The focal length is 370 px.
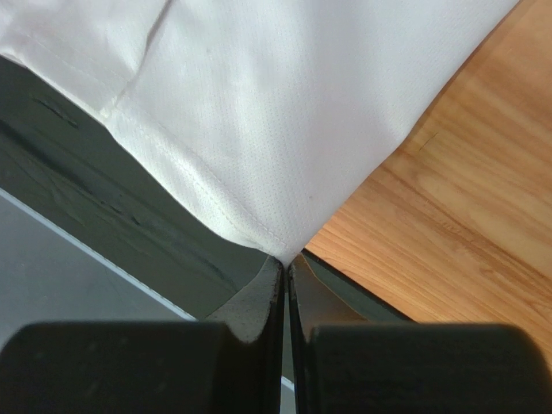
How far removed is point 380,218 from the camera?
18.2 centimetres

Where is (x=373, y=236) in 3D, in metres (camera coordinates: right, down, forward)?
(0.050, 0.015, 0.189)

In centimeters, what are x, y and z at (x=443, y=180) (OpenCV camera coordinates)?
(7.4, -1.1, 15.9)

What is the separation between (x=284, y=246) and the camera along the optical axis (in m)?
0.140

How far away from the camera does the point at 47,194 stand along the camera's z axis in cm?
27.5

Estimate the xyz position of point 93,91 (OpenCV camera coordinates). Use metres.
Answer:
(-0.086, -0.055, 0.178)

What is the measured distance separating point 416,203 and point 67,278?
0.993ft

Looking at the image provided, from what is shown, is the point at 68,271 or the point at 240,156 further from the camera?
the point at 68,271

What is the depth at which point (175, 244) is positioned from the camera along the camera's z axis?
25.0 cm

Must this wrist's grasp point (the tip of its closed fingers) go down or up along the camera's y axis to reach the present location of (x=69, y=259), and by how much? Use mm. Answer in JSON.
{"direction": "down", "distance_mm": 26}

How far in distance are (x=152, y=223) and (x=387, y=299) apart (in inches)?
6.17

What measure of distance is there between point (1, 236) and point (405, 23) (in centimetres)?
36.5

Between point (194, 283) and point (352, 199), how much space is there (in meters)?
0.139

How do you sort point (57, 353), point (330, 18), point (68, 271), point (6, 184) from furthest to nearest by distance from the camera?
point (68, 271) → point (6, 184) → point (330, 18) → point (57, 353)

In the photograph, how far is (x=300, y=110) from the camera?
0.145m

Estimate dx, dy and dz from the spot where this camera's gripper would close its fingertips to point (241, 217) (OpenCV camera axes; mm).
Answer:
(-20, -12, 8)

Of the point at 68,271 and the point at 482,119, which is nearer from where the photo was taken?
the point at 482,119

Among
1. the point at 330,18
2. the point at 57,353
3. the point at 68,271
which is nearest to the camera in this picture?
the point at 57,353

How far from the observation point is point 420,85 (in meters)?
0.138

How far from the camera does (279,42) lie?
14.1cm

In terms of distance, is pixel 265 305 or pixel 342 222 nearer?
pixel 265 305

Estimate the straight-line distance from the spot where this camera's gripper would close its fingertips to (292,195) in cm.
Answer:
2.2

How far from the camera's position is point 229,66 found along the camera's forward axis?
0.152 meters

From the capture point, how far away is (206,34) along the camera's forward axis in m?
0.152

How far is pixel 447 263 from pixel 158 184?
16.9 cm

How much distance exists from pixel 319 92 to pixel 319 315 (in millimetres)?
93

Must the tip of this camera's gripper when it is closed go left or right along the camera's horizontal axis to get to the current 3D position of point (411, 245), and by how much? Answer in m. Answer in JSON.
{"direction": "right", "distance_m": 0.063}
